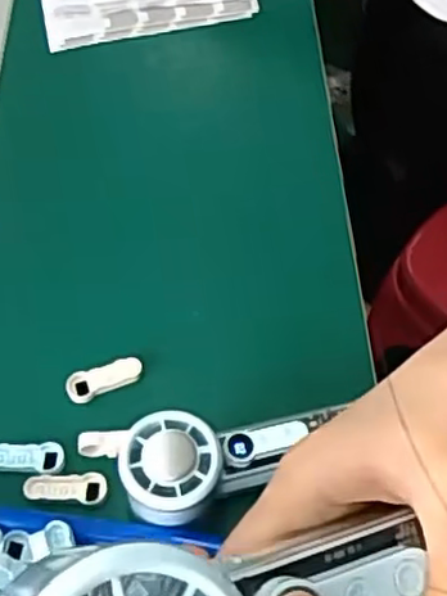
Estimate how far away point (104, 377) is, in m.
0.543
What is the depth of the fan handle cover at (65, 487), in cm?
50.7
